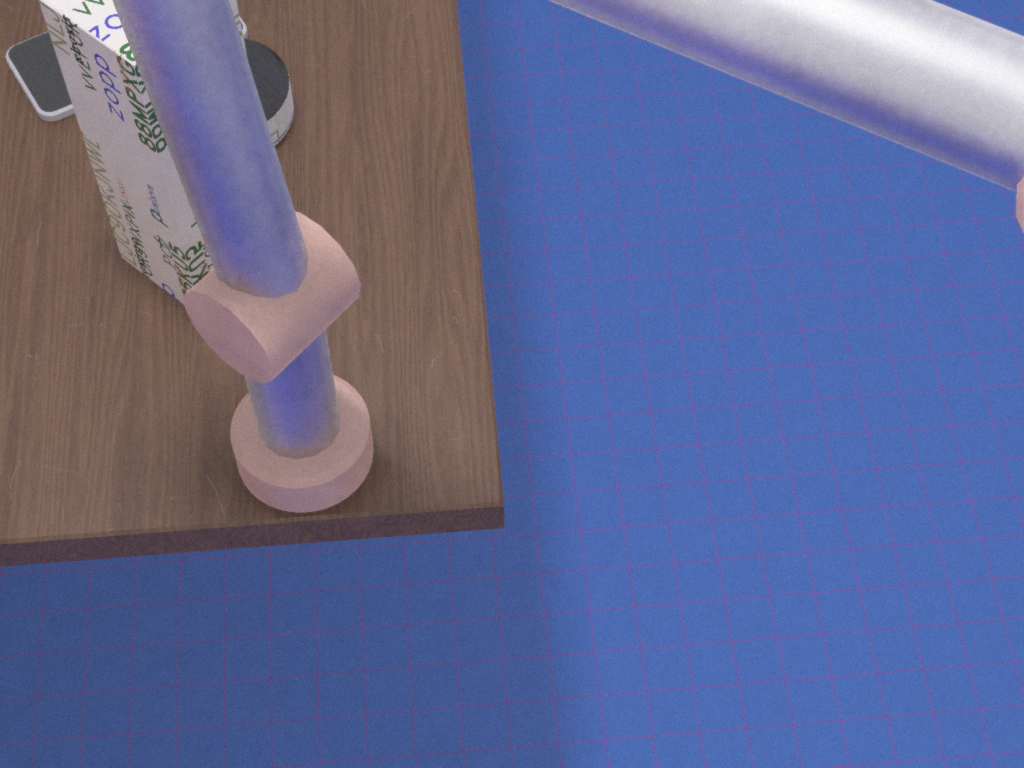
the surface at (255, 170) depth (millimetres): 738
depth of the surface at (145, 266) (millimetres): 1013
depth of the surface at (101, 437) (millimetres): 963
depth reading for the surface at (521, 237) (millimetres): 1875
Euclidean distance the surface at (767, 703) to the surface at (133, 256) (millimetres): 818
